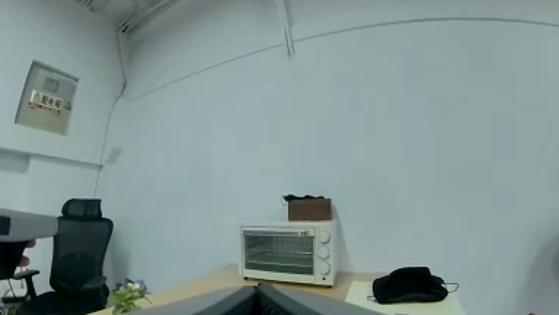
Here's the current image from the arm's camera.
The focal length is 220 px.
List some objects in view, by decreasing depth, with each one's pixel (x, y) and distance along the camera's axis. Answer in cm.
1. brown box: [299, 209]; 98.3 cm
2. white toaster oven: [290, 251]; 88.2 cm
3. green plant: [124, 299]; 46.0 cm

